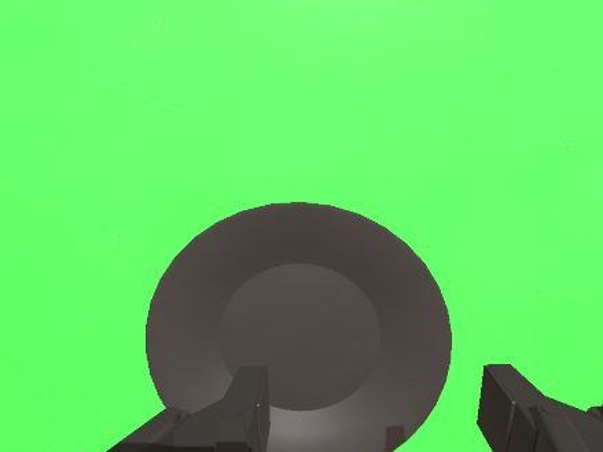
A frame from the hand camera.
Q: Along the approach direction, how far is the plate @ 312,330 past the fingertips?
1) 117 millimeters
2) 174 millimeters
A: 1) 117 millimeters
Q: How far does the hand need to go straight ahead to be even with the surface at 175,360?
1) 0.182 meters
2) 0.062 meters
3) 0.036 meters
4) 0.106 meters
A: 4) 0.106 meters
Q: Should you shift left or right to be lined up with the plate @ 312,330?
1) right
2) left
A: 2) left
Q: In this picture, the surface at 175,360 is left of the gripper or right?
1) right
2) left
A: 2) left
